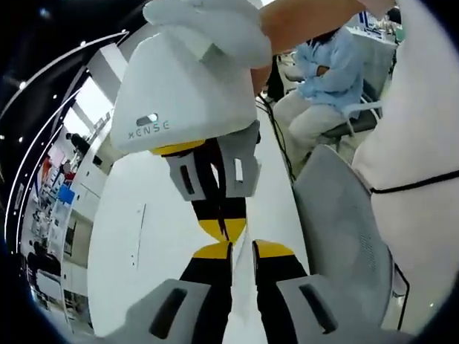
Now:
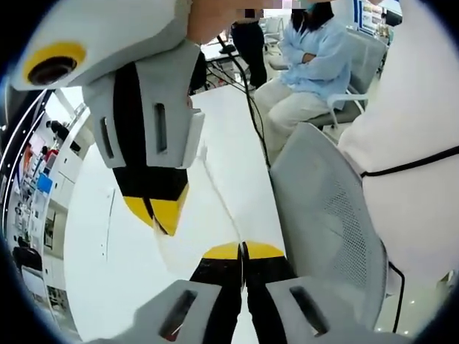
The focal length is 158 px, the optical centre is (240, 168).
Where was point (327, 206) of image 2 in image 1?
[343, 217]
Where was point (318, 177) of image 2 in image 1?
[335, 193]
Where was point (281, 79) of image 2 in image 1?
[299, 93]
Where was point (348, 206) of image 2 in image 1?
[360, 218]
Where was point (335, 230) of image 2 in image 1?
[349, 238]
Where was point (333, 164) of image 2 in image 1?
[347, 182]
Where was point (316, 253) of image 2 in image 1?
[333, 259]
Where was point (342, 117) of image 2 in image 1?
[359, 125]
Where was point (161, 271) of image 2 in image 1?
hidden
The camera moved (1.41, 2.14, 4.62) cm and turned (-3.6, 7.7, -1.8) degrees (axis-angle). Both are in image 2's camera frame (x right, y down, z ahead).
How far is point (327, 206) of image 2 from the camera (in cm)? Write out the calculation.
Same point in image 1: (343, 217)
Lens distortion: too large to triangulate
Estimated depth ~ 22.9 cm
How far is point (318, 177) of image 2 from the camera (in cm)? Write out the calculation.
Same point in image 1: (335, 193)
Lens distortion: too large to triangulate
Estimated depth ~ 24.8 cm
